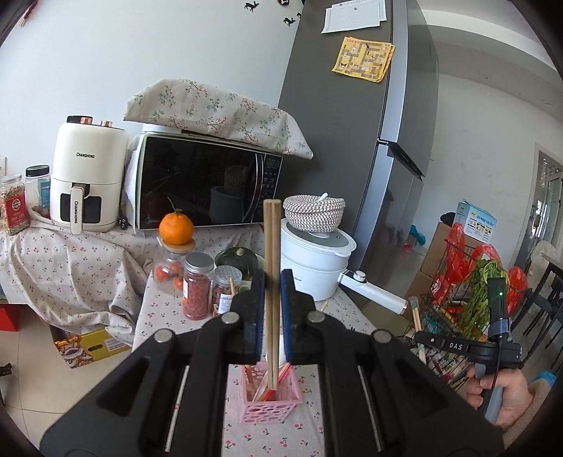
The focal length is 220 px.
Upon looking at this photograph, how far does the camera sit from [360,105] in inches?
25.84

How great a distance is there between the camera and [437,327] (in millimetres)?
422

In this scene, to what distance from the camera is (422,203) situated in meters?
2.339

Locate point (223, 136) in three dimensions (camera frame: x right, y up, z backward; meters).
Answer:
(-0.128, 0.227, -0.538)

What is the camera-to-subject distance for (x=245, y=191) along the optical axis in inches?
26.19

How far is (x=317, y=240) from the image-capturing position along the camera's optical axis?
1.837 feet

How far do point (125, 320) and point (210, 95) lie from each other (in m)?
0.670

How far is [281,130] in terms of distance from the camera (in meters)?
0.635

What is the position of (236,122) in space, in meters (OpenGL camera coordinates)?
(-0.096, 0.266, -0.537)

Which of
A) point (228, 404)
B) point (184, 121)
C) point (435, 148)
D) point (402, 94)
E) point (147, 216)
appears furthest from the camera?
point (435, 148)

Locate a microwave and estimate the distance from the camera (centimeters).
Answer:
(207,183), 57.4 centimeters

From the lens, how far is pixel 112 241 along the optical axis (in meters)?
0.459

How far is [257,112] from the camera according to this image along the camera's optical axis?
0.564 m

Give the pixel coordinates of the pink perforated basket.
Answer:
[269,404]

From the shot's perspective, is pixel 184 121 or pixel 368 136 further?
pixel 368 136

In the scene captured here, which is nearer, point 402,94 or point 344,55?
point 402,94

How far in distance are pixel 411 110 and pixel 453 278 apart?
598mm

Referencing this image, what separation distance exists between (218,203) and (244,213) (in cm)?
10.4

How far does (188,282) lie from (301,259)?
0.279 m
